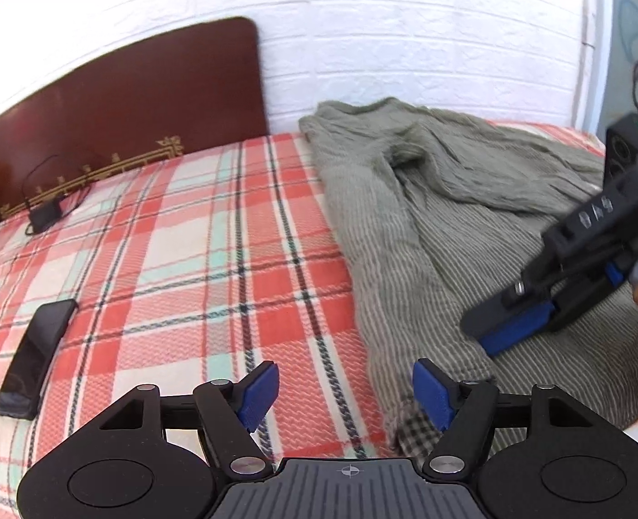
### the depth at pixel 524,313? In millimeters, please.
177 mm.

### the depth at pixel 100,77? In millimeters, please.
469 mm.

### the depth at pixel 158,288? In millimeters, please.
293 mm.

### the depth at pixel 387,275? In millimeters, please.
246 mm.

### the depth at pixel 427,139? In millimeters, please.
398 mm.

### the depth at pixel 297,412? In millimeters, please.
187 mm.

